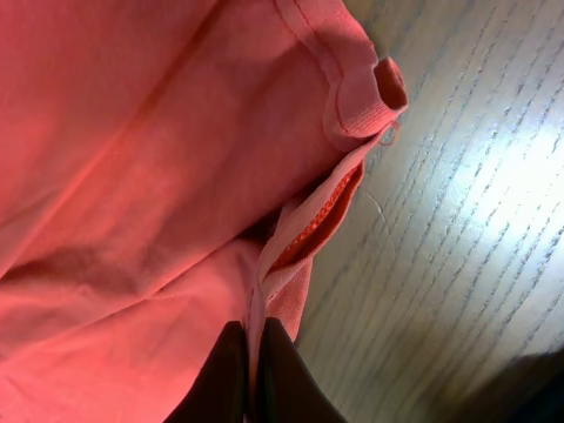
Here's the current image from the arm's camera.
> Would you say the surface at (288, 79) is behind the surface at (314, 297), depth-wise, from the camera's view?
No.
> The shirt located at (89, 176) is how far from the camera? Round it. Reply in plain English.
It's roughly 19 cm from the lens.
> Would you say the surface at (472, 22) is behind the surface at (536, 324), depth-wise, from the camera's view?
No.
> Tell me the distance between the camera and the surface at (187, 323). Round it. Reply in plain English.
Estimated at 22 cm.
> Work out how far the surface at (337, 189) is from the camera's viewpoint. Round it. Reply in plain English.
Looks like 16 cm.
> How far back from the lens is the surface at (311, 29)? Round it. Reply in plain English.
The depth is 14 cm.
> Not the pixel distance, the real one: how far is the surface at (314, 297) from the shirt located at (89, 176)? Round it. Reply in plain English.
Roughly 13 cm.
